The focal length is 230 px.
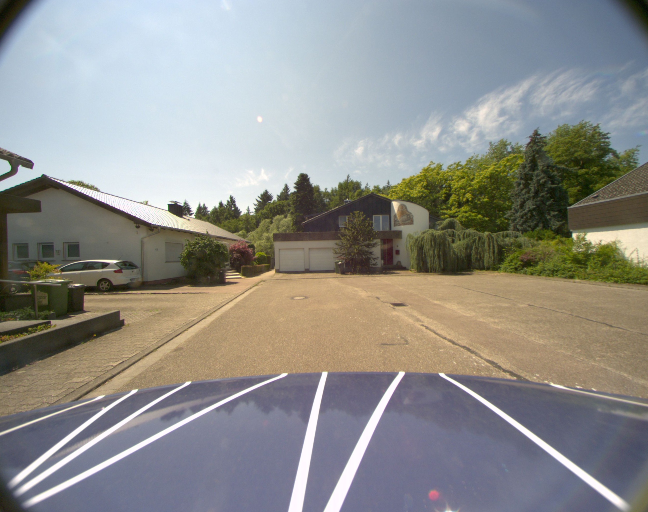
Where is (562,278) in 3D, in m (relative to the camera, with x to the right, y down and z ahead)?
(12.39, 1.03, 11.89)

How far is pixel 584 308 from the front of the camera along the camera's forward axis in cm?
656

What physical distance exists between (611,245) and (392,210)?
13.7 m

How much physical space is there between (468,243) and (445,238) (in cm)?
403

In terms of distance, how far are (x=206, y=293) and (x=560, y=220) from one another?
124 feet

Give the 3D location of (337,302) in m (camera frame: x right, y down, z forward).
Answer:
(0.45, 1.62, 8.42)

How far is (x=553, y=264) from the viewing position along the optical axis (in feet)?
40.0

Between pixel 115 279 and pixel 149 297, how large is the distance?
269 centimetres

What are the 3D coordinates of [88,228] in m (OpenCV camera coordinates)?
(-13.95, -1.77, 13.38)

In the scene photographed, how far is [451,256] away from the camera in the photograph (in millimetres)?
15708

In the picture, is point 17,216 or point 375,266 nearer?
point 17,216

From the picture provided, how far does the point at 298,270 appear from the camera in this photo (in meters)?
20.9

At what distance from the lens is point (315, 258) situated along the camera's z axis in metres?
20.8

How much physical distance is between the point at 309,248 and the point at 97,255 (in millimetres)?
14102

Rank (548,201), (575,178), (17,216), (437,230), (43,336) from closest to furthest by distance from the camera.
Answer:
(43,336)
(17,216)
(437,230)
(548,201)
(575,178)

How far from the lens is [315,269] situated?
20876mm

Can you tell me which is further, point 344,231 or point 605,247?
point 344,231

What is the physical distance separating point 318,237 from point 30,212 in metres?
15.9

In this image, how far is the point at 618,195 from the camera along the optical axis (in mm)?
12816

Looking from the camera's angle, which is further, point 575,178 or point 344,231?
point 575,178

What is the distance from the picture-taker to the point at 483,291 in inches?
377

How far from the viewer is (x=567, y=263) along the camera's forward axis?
1261cm

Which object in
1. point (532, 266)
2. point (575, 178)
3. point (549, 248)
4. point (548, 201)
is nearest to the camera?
point (532, 266)
